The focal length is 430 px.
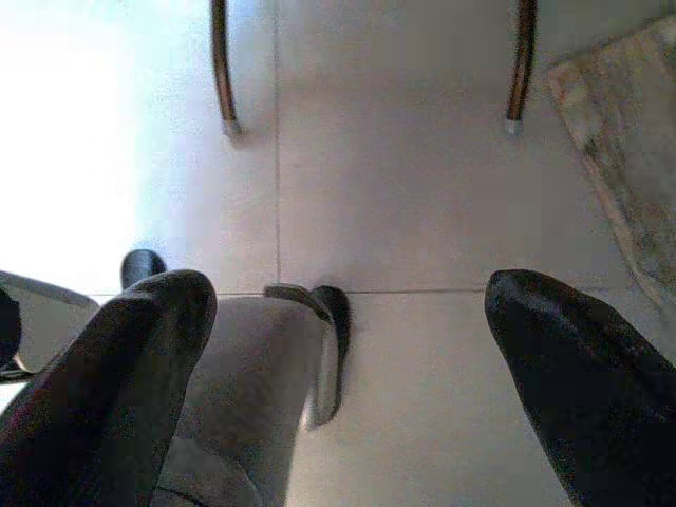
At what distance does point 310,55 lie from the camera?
59.7 cm

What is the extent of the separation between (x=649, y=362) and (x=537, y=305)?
2.1 cm

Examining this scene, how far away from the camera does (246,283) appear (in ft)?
2.010

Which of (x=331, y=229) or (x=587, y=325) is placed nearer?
(x=587, y=325)

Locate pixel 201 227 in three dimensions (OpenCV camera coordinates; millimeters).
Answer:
(-196, -33, 613)

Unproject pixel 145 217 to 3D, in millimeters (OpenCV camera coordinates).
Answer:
(-278, -49, 616)

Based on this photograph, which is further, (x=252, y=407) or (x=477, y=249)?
(x=477, y=249)

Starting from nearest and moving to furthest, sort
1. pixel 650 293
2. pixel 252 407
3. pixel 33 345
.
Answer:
pixel 252 407 → pixel 33 345 → pixel 650 293

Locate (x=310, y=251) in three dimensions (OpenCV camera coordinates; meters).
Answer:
(-0.039, 0.002, 0.607)

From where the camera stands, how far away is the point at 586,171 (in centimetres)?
59.3

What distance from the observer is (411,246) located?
1.965 feet

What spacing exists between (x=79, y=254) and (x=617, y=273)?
2.531 feet

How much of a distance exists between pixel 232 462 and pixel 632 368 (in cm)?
9.8

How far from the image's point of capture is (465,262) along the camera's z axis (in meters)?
0.596

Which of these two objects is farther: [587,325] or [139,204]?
[139,204]

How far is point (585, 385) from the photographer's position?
0.069 m

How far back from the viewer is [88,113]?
62.3 cm

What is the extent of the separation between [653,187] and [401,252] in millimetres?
357

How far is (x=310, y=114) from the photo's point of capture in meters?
0.599

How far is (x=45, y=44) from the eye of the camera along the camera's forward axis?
62.8cm

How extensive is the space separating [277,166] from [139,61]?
253 millimetres

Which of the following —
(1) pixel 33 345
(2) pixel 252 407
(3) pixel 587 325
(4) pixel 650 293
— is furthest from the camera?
(4) pixel 650 293

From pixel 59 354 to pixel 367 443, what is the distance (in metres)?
0.605
